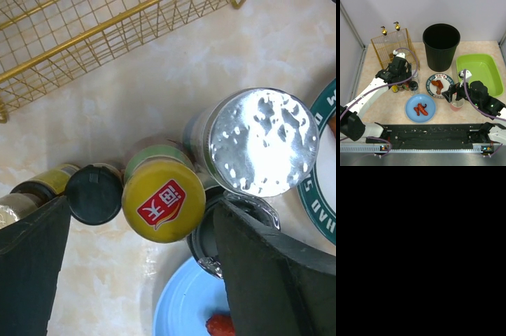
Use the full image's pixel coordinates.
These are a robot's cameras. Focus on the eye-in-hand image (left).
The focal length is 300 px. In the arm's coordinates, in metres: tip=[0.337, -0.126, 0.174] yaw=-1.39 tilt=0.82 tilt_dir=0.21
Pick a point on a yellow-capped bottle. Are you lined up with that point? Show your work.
Yellow-capped bottle: at (163, 199)
Where the gripper would land if it went straight down: (138, 207)
Error right in the image ≈ 0.011 m
Error up in the image ≈ 0.009 m
Image right, in the arm's axes = (cos(yaw), sin(yaw)) = (cos(-1.39), sin(-1.39)) = (0.180, -0.984)
Image up, in the arm's axes = (-sin(yaw), cos(yaw)) = (0.984, 0.180)
Move = error right × image right + error up × image up = 0.011 × (0.180, -0.984) + 0.009 × (0.984, 0.180) = (0.011, -0.009) m
Target = tip + move = (0.337, -0.126) + (0.011, -0.009) = (0.348, -0.135) m
Length of the move = √(0.011² + (-0.009)²) = 0.014 m
Lined up (within 0.02 m)? 0.014 < 0.02, so yes
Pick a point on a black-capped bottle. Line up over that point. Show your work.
Black-capped bottle: at (94, 194)
Where the gripper would land if it went straight down: (138, 207)
Error right in the image ≈ -0.031 m
Error up in the image ≈ -0.001 m
Image right, in the arm's axes = (cos(yaw), sin(yaw)) = (cos(-1.39), sin(-1.39)) = (0.180, -0.984)
Image up, in the arm's axes = (-sin(yaw), cos(yaw)) = (0.984, 0.180)
Move = error right × image right + error up × image up = -0.031 × (0.180, -0.984) + (-0.001) × (0.984, 0.180) = (-0.007, 0.030) m
Target = tip + move = (0.337, -0.126) + (-0.007, 0.030) = (0.330, -0.096) m
Length of the move = √((-0.007)² + 0.030²) = 0.031 m
Lined up to begin with (within 0.02 m)? 0.031 ≥ 0.02, so no
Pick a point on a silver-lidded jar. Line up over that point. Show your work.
Silver-lidded jar: at (263, 140)
Where the gripper would land if it went straight down: (138, 207)
Error right in the image ≈ 0.063 m
Error up in the image ≈ 0.033 m
Image right, in the arm's axes = (cos(yaw), sin(yaw)) = (cos(-1.39), sin(-1.39)) = (0.180, -0.984)
Image up, in the arm's axes = (-sin(yaw), cos(yaw)) = (0.984, 0.180)
Move = error right × image right + error up × image up = 0.063 × (0.180, -0.984) + 0.033 × (0.984, 0.180) = (0.044, -0.056) m
Target = tip + move = (0.337, -0.126) + (0.044, -0.056) = (0.381, -0.182) m
Length of the move = √(0.044² + (-0.056)²) = 0.071 m
Lined up to begin with (within 0.02 m)? 0.071 ≥ 0.02, so no
